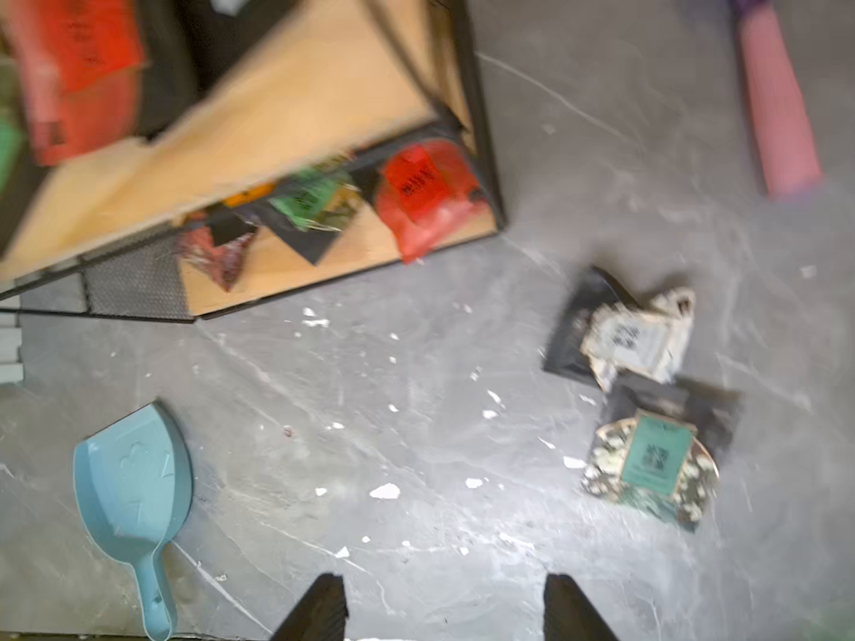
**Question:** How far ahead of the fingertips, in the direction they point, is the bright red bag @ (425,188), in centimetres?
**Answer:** Approx. 25.0 cm

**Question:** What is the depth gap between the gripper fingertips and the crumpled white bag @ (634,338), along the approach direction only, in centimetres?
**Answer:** Approx. 19.1 cm

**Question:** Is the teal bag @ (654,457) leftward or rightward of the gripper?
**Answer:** Right

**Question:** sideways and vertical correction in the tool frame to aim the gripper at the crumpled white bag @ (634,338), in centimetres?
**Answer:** Right by 13.2 cm and down by 2.1 cm

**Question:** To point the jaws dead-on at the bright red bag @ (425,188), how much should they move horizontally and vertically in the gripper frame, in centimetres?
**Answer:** Left by 1.0 cm and up by 6.3 cm

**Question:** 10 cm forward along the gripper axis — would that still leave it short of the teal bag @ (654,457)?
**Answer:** Yes

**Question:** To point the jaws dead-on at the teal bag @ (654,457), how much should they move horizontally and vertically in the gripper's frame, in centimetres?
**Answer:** Right by 14.9 cm and down by 9.2 cm

